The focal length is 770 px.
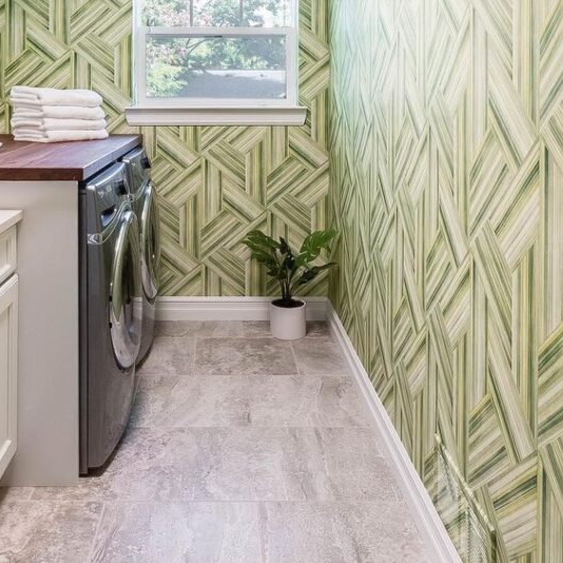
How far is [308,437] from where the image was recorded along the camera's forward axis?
2782 mm

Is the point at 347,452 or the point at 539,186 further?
the point at 347,452

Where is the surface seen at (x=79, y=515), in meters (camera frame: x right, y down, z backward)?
(-0.57, 0.65, -2.19)

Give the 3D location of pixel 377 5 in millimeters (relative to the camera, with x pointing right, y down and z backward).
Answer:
(360, -1026, -2817)

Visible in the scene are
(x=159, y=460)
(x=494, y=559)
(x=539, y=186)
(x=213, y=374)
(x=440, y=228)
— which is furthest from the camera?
(x=213, y=374)

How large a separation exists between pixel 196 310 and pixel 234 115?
3.52 ft

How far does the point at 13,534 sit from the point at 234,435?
0.88 meters

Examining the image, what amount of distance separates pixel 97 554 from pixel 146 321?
1.27m

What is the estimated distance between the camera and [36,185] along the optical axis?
2.17 metres

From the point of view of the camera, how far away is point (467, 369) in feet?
6.21

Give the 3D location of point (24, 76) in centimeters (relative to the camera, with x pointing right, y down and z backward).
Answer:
(-137, -109, -388)

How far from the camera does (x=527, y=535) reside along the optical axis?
1557 mm

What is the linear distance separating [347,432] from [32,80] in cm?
245

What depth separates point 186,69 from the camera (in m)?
4.03

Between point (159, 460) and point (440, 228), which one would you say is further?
point (159, 460)

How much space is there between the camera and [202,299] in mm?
4181

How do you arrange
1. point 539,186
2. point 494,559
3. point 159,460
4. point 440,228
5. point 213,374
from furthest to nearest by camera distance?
point 213,374
point 159,460
point 440,228
point 494,559
point 539,186

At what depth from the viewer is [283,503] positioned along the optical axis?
233 centimetres

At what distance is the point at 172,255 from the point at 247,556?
2298 millimetres

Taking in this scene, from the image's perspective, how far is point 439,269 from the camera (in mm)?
2104

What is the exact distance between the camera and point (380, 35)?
9.18 ft

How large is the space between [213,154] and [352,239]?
979 mm
